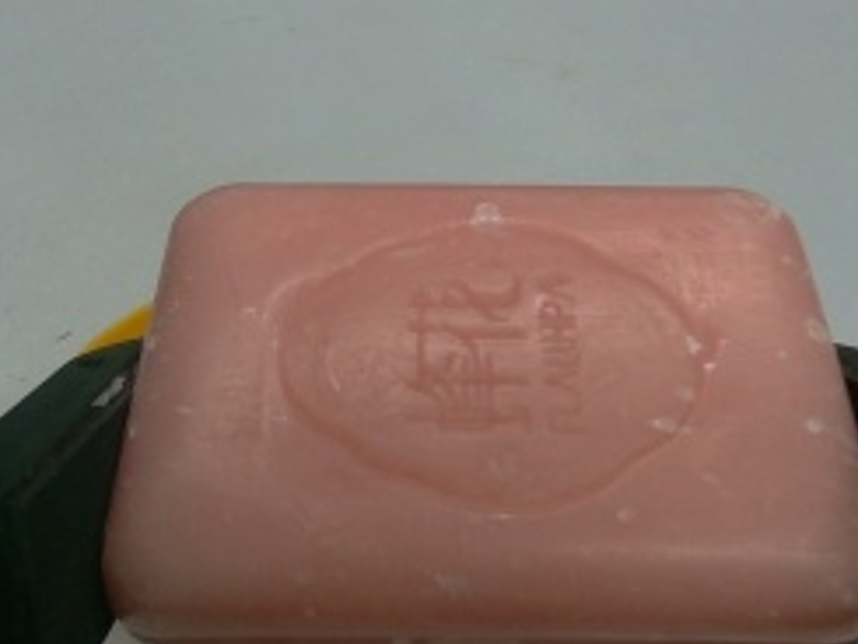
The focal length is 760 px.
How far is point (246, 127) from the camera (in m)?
0.272
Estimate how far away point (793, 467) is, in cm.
6.7
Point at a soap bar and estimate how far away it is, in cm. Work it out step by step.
Pixel: (492, 446)
Opposite edges: (129, 414), (851, 426)
Size in pixels = √((851 - 129)² + (426 - 414)²) = 722 px
Physical size ≈ 6.8 cm
Distance from the camera = focal length · physical size / size in pixels = 760 · 6.8 / 722 = 7.2 cm
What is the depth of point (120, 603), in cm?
6.7
